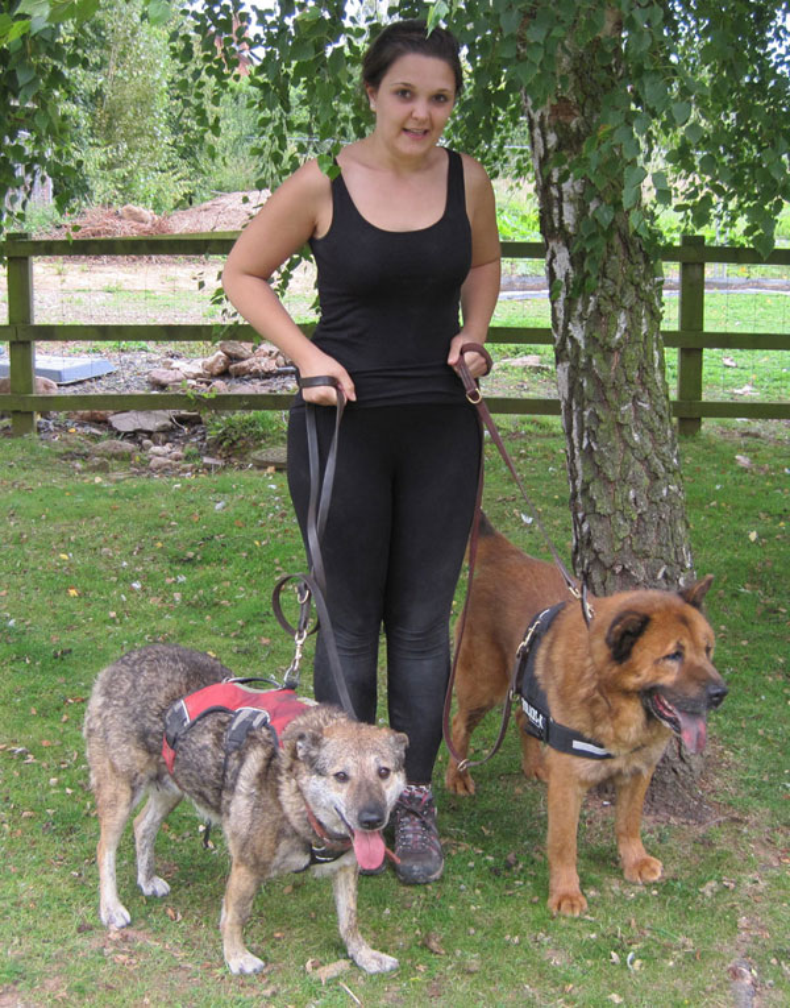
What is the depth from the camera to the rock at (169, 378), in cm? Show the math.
Edges: (147, 376), (187, 381)
Actual size across the view ≈ 39.3 cm
Size in pixels = √((187 − 147)² + (381 − 376)²) = 40 px
Focal length ≈ 1030 px
Depth = focal length × actual size / size in pixels = 1030 × 39.3 / 40 = 1012.0 cm
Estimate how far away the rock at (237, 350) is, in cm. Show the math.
Edges: (218, 349), (252, 349)
Actual size across the view ≈ 34.0 cm
Size in pixels = 252 − 218 = 34 px
Depth = focal length × actual size / size in pixels = 1030 × 34.0 / 34 = 1030.0 cm
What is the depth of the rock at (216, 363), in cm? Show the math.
Edges: (201, 364), (229, 364)
Actual size across the view ≈ 28.3 cm
Size in pixels = 229 − 201 = 28 px
Depth = focal length × actual size / size in pixels = 1030 × 28.3 / 28 = 1041.0 cm
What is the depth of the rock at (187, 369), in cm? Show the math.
Edges: (173, 368), (203, 364)
Actual size across the view ≈ 30.6 cm
Size in pixels = √((203 − 173)² + (368 − 364)²) = 30 px
Depth = focal length × actual size / size in pixels = 1030 × 30.6 / 30 = 1050.6 cm
